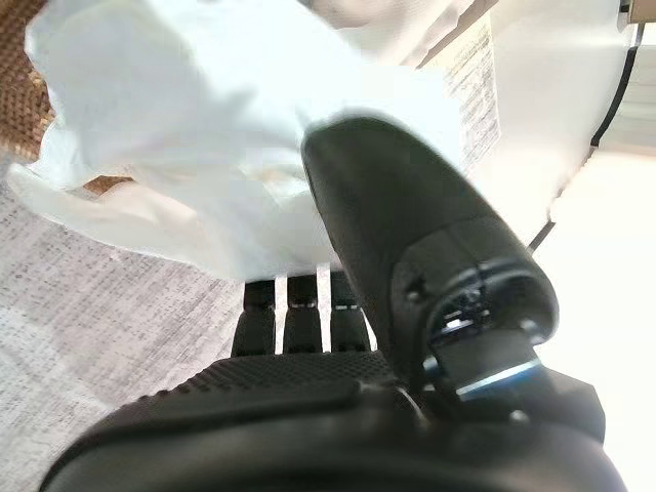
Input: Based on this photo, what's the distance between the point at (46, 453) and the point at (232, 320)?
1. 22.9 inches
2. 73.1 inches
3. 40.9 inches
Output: 1
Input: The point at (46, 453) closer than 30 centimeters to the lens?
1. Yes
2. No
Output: 2
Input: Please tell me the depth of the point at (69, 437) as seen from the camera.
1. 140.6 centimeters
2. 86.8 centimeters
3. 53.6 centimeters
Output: 2
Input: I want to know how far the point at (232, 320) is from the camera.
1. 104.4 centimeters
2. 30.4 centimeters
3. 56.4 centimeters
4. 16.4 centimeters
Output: 1
